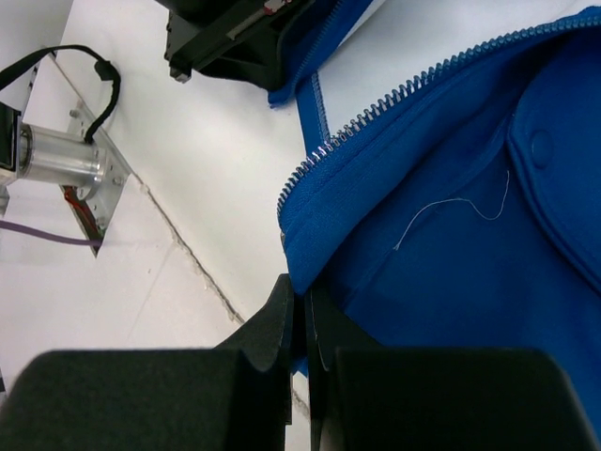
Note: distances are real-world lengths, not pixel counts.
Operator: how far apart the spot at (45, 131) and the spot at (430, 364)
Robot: ~535 mm
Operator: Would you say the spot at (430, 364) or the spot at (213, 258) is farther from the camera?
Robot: the spot at (213, 258)
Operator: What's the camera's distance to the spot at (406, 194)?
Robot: ~176 mm
